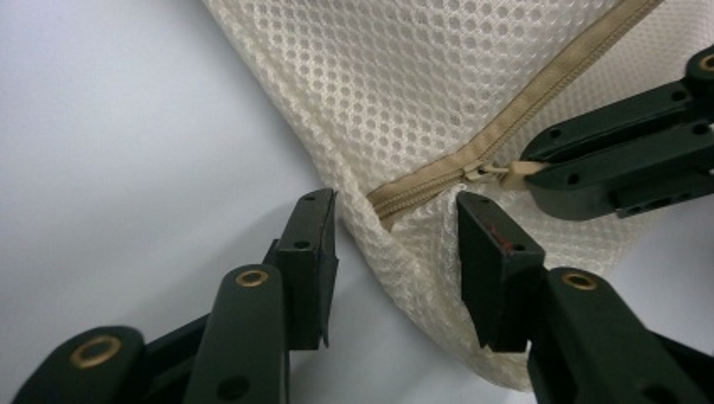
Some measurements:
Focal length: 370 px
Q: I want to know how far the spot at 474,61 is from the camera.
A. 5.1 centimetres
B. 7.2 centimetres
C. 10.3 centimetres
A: C.
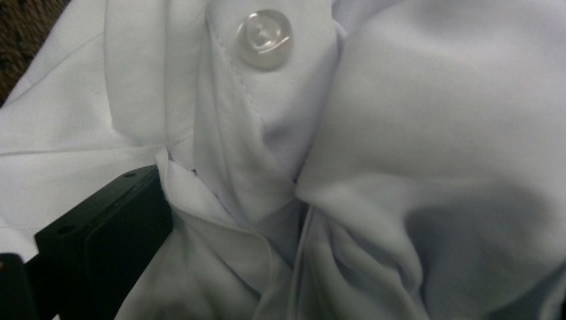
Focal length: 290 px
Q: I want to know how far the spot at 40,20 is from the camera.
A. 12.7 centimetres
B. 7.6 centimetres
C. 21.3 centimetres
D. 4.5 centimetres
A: A.
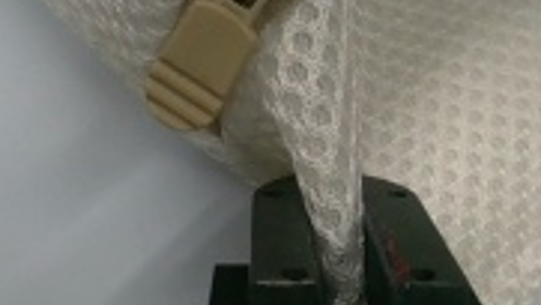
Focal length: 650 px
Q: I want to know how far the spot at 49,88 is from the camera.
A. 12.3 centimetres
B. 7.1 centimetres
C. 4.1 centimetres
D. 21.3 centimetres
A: A.
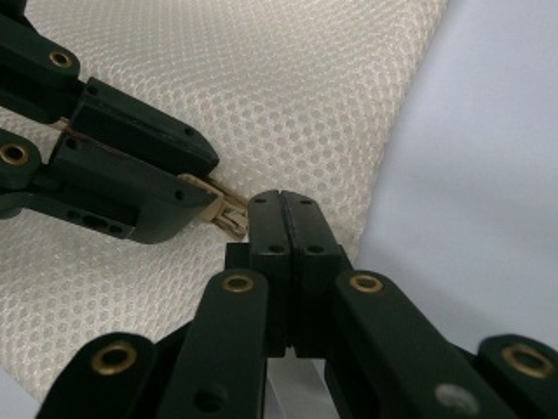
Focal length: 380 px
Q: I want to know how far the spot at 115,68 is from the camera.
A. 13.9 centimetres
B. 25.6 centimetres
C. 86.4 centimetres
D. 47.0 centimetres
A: A.
